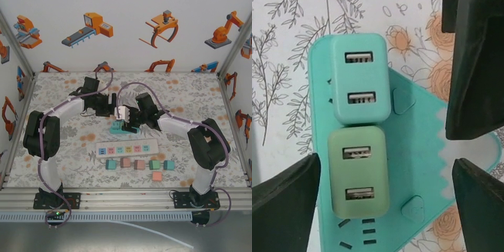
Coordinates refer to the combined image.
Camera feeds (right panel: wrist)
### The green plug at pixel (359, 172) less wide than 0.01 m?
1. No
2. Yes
1

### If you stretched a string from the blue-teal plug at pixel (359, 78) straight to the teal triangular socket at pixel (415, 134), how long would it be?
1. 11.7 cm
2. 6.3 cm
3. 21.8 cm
2

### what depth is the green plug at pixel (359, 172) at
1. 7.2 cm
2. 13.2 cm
2

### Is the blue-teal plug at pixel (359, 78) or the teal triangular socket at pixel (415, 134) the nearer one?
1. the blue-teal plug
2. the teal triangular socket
1

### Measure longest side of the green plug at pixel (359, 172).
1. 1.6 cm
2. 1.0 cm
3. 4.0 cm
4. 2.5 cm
3

